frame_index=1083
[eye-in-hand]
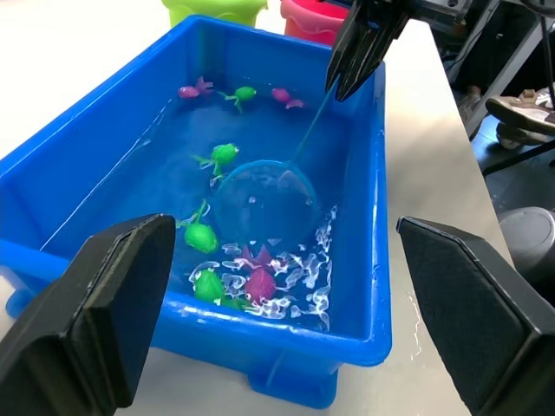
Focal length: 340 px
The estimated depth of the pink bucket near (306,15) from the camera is 36.1 centimeters.
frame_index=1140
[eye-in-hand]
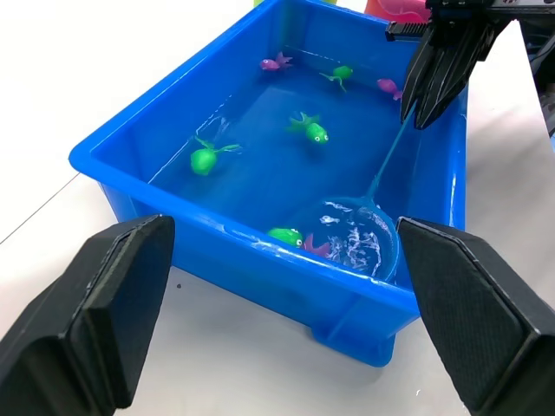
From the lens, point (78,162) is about 16.6 centimeters away.
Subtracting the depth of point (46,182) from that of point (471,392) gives -19.0 centimeters.
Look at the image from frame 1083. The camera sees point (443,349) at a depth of 7.7 centimeters.
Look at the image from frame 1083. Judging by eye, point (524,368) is 5.8 centimeters from the camera.
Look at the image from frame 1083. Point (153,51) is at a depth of 25.9 centimeters.
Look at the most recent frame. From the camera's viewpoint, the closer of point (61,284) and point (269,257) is point (61,284).
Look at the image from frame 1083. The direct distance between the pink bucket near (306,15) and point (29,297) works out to 35.3 centimeters.
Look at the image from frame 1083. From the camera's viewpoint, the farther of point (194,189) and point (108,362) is point (194,189).
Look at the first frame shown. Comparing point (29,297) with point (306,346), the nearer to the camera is point (306,346).
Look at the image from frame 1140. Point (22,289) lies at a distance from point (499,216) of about 35.1 centimeters.
